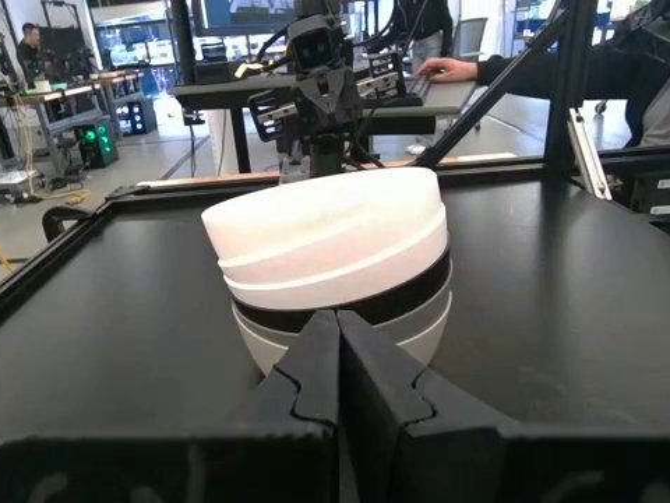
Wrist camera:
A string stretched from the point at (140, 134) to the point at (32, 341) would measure 576.5 centimeters.
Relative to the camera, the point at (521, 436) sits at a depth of 3.6 centimeters.
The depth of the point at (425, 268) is 25.8 centimeters.
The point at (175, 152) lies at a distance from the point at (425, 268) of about 507.0 centimeters.
